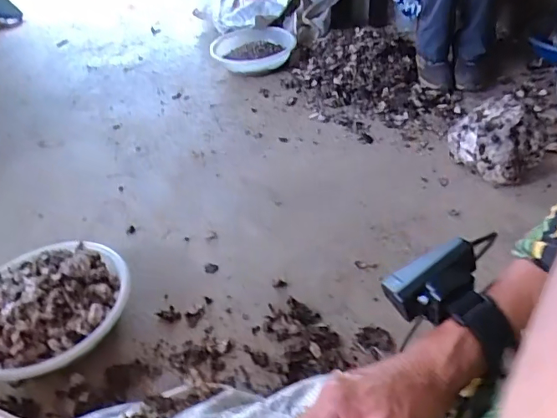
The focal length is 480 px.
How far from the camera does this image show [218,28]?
196.2 cm

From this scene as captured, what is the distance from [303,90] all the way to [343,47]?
0.221 metres

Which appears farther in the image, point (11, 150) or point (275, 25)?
point (275, 25)

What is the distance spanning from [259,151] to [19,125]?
778 mm

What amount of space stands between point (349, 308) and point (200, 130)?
2.585 ft

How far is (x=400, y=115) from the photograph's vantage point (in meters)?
1.412

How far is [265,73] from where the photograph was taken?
5.526ft

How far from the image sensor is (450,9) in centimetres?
153.9

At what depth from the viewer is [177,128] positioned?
1.500m

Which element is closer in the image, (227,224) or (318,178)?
(227,224)

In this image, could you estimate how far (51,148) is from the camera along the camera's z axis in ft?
4.632

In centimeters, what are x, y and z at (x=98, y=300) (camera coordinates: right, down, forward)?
(-34.4, 17.5, 91.7)

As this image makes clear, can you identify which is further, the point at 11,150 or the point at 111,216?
the point at 11,150

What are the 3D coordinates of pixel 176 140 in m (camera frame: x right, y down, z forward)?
(-0.306, -0.205, 1.446)

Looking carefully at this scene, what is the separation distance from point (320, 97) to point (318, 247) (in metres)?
0.664

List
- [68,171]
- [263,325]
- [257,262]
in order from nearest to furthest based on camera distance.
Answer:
1. [263,325]
2. [257,262]
3. [68,171]

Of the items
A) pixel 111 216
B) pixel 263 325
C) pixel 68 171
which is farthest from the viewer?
pixel 68 171

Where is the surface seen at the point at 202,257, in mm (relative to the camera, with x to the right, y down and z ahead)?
(-167, 108, 1060)

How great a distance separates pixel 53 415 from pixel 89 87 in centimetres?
123.5

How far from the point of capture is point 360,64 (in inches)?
60.36

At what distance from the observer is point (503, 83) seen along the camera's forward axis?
1467 mm

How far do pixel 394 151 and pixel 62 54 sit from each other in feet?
4.971

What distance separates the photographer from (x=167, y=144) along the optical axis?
1.450 meters
